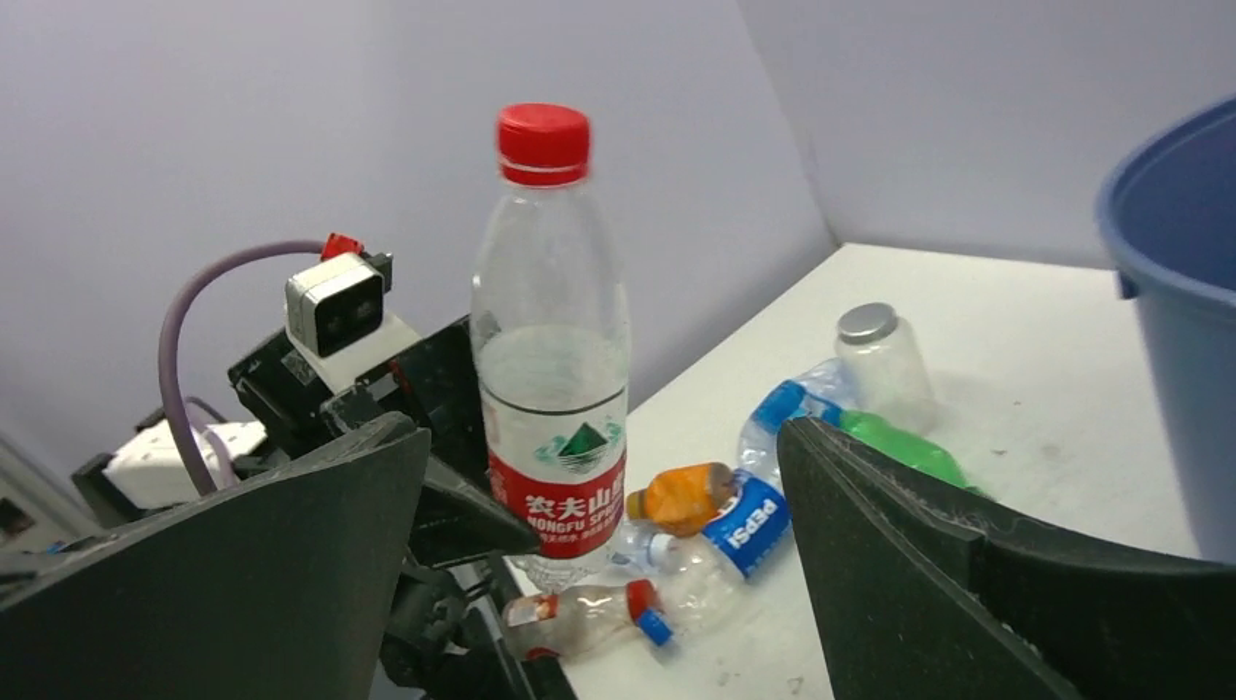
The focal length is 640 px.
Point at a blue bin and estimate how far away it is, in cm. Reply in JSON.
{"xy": [1169, 193], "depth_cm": 33.2}
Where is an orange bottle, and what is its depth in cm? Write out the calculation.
Location: (688, 492)
Edge pixels: (675, 468), (688, 535)
Size in the image = √((688 - 675)² + (535 - 468)²) = 68 px
Real size ≈ 6.8 cm
Distance = focal length × real size / size in the image = 640 × 6.8 / 68 = 64.0 cm
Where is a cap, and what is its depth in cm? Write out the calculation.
Location: (542, 130)
Edge pixels: (497, 145), (589, 145)
Size in the image = 589 - 497 = 92 px
Real size ≈ 3.2 cm
Distance = focal length × real size / size in the image = 640 × 3.2 / 92 = 22.3 cm
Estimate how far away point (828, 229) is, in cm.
103.7
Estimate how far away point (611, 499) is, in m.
0.285
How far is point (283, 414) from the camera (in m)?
0.374
